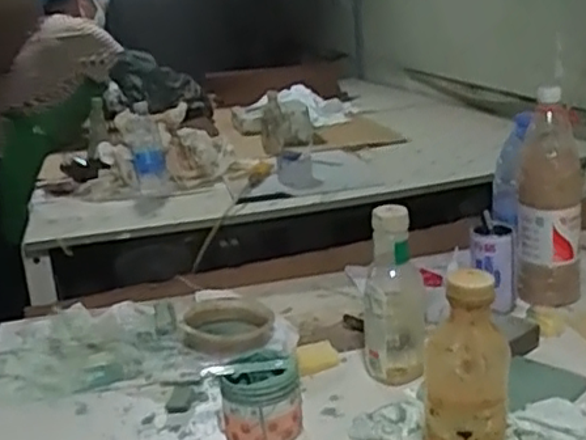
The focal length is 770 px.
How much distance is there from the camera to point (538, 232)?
3.477 feet

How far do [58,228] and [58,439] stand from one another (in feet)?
2.67

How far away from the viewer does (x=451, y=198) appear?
5.617ft

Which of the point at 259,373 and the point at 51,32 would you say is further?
the point at 51,32

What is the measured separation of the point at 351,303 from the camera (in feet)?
3.91

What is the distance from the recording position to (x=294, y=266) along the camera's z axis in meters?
1.24

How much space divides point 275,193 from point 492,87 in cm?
106.5

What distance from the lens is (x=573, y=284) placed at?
110.7 cm

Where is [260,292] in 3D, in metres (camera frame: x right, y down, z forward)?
(-0.051, 0.115, 1.223)

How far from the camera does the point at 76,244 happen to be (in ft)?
5.05

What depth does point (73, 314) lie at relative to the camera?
1035mm

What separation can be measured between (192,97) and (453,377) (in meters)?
1.86

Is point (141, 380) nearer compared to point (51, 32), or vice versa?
point (141, 380)

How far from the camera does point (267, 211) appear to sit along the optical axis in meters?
1.67

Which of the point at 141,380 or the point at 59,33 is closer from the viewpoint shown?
the point at 141,380

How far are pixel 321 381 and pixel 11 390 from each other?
1.257 ft

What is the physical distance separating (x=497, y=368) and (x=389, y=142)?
62.17 inches

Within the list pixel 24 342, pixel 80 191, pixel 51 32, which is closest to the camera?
pixel 24 342

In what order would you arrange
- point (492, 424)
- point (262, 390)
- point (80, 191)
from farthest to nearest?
point (80, 191)
point (262, 390)
point (492, 424)

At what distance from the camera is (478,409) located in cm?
64.1

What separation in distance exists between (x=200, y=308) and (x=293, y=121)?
1.05m

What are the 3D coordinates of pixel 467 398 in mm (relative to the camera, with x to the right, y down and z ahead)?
(146, 149, 637)

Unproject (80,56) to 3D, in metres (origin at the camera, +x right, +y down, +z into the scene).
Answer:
(-0.575, -0.441, 2.116)
